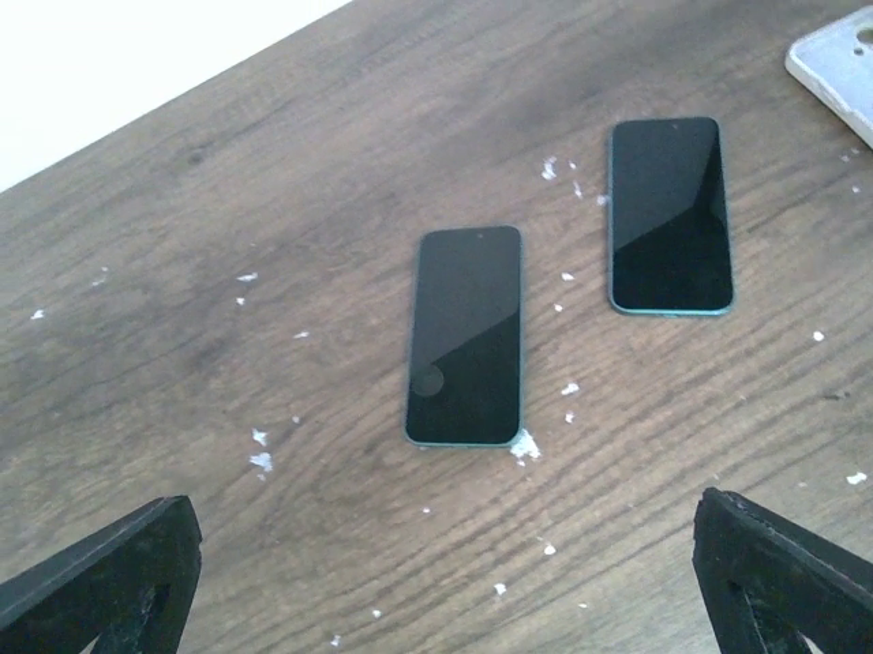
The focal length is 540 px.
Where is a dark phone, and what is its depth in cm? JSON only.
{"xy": [465, 350], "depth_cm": 33.2}
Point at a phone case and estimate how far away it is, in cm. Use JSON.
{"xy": [832, 60], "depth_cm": 36.3}
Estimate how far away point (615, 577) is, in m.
0.27
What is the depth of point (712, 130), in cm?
35.6
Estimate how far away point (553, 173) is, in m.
0.38
